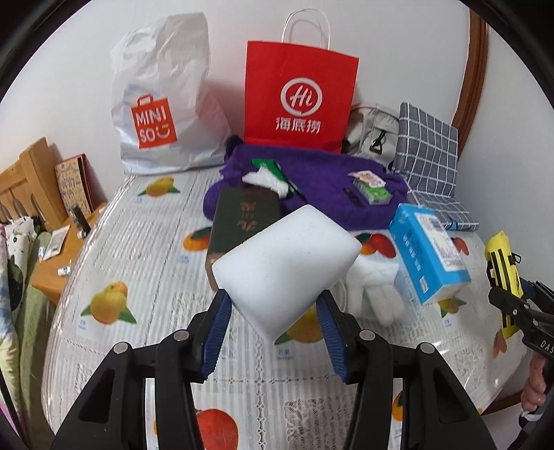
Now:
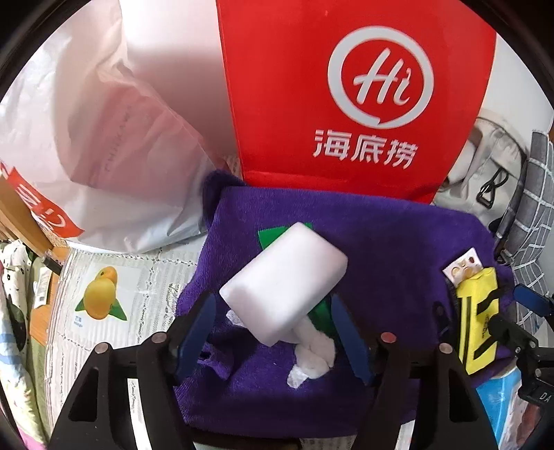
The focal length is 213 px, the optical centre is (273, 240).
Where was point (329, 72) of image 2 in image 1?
[281, 96]
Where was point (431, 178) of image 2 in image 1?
[332, 137]
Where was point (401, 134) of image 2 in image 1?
[311, 117]
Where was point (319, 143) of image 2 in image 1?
[277, 123]
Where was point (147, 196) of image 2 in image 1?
[209, 134]
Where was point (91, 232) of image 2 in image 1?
[179, 143]
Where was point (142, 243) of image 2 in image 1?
[197, 159]
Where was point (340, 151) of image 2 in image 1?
[286, 126]
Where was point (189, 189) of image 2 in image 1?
[222, 140]
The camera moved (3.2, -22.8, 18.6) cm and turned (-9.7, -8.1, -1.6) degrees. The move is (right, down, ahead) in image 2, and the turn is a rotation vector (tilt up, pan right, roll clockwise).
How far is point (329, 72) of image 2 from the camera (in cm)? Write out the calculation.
In image 1: (281, 96)
Lens distortion: too large to triangulate
Depth ≈ 10.6 cm
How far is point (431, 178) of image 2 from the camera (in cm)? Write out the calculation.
In image 1: (332, 137)
Lens distortion: too large to triangulate
Depth ≈ 17.2 cm
